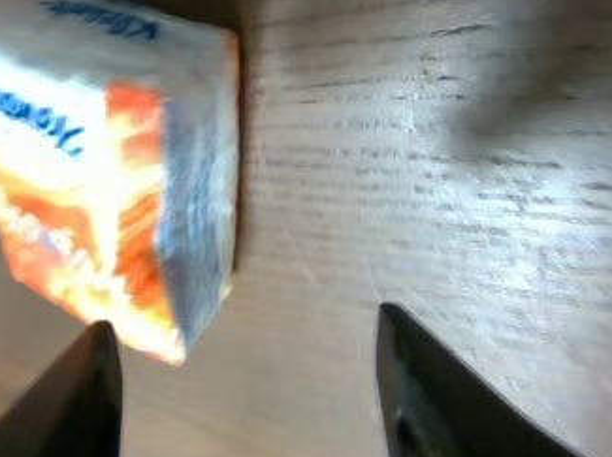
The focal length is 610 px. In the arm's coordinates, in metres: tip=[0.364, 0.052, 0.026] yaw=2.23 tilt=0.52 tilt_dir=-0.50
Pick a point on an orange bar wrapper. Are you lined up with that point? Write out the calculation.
Orange bar wrapper: pixel (81, 85)
Where the gripper would land: (324, 204)
Error right in the picture ≈ -0.028 m
Error up in the picture ≈ 0.038 m
Picture right, in the arm's axes = (cos(yaw), sin(yaw)) = (cos(2.23), sin(2.23)) = (-0.612, 0.790)
Picture up, in the arm's axes = (-sin(yaw), cos(yaw)) = (-0.790, -0.612)
Move = error right * picture right + error up * picture up = -0.028 * (-0.612, 0.790) + 0.038 * (-0.790, -0.612) = (-0.013, -0.045) m
Goal = tip + move = (0.364, 0.052) + (-0.013, -0.045) = (0.351, 0.007) m
Distance to move = sqrt((-0.013)^2 + (-0.045)^2) = 0.047 m
Lined up (within 0.02 m)? 0.047 >= 0.02, so no
